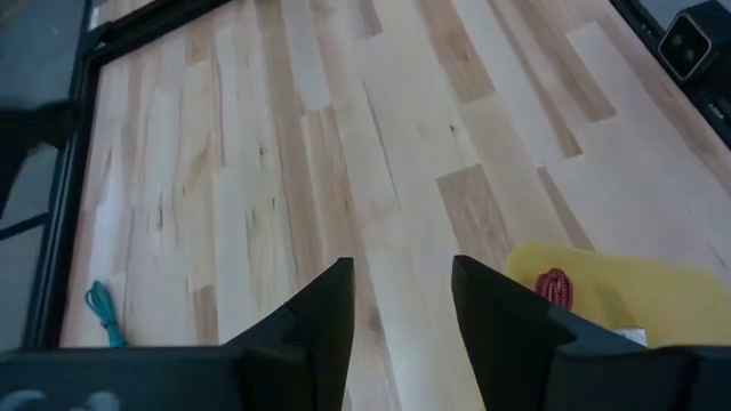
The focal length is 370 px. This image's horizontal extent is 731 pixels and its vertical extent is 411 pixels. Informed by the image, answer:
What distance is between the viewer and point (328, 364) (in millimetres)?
69

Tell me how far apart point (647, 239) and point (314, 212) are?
312 millimetres

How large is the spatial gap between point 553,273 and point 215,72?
53.2 centimetres

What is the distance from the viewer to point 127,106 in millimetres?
596

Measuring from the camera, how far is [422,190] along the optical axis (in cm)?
38.3

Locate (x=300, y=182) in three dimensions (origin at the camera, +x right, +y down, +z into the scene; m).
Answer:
(-0.080, -0.031, 0.434)

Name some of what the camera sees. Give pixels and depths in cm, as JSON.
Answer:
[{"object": "tray", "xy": [663, 298], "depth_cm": 28.8}]

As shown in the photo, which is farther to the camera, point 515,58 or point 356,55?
point 356,55

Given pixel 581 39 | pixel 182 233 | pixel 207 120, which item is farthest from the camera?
pixel 207 120

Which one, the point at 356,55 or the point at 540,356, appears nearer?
the point at 540,356

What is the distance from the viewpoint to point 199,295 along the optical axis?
1.386 feet

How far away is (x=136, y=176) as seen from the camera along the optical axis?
52.7 centimetres

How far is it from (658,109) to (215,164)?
19.51 inches

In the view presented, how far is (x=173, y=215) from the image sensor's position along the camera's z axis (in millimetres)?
478

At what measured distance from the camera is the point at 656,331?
0.281 meters

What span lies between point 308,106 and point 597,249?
0.357 metres

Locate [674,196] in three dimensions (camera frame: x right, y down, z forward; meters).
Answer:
(0.259, -0.010, 0.311)

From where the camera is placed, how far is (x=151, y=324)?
0.429m
